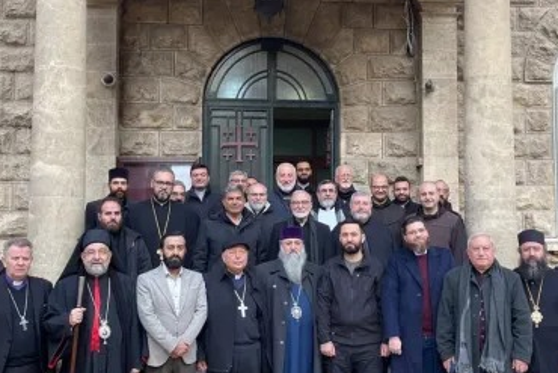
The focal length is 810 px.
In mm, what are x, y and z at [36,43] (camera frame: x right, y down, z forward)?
(-2220, -1316, 7529)

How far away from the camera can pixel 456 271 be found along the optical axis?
641 cm

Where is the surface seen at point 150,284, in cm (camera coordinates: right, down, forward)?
(-99, 75, 628)

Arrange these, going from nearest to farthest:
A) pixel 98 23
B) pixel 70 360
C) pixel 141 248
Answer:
pixel 70 360 < pixel 141 248 < pixel 98 23

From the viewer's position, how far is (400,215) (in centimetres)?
800

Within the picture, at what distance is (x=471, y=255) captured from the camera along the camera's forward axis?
6.37m

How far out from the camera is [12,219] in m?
9.62

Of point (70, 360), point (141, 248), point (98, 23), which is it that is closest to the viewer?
point (70, 360)

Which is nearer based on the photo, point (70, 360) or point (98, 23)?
point (70, 360)

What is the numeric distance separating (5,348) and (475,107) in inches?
186

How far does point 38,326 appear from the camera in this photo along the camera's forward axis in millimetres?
6024

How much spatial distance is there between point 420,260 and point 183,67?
4.73m

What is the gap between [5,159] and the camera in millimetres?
9653

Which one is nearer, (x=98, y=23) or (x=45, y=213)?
(x=45, y=213)

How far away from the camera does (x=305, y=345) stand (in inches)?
258

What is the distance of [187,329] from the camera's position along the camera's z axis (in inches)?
246

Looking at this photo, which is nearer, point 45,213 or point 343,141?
point 45,213

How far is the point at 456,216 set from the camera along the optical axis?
765 centimetres

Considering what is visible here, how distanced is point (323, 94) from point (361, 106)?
0.51 m

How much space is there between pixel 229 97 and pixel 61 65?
128 inches

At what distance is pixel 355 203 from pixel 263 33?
12.1 ft

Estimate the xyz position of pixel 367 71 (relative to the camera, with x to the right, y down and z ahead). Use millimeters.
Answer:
(1134, -1471, 10398)

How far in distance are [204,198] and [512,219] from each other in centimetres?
305
